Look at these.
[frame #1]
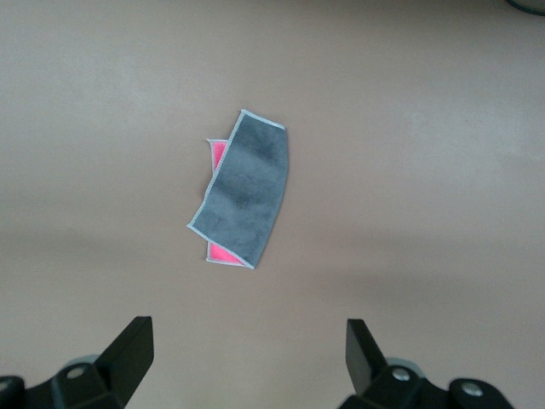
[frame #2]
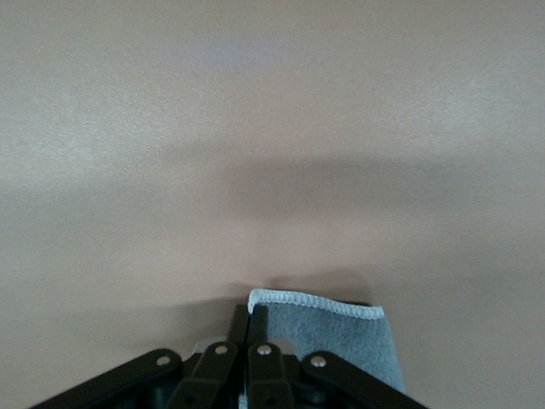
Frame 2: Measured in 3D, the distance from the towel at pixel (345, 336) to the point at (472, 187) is 10.0 centimeters.
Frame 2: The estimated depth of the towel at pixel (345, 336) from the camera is 16.6 centimeters.
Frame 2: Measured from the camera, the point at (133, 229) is 16.1 centimeters away.
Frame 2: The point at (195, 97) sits 15.4 centimeters from the camera.
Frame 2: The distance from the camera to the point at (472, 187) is 16.6 centimeters.
